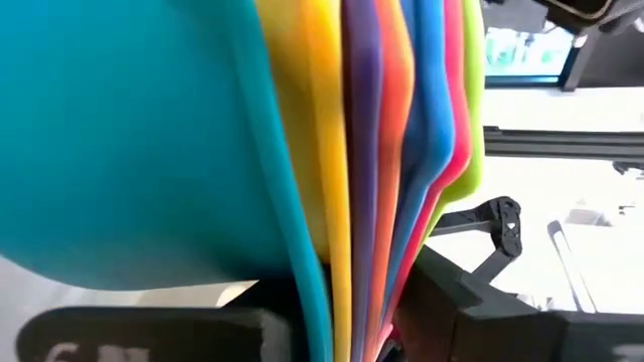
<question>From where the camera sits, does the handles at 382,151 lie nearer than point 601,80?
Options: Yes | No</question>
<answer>Yes</answer>
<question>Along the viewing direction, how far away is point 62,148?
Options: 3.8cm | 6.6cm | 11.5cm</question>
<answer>6.6cm</answer>
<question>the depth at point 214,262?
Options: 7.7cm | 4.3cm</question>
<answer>7.7cm</answer>
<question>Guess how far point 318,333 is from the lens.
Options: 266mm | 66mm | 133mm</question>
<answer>66mm</answer>
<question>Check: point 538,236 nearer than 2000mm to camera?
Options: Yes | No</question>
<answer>No</answer>
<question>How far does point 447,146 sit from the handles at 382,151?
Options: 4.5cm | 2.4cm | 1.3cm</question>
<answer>1.3cm</answer>
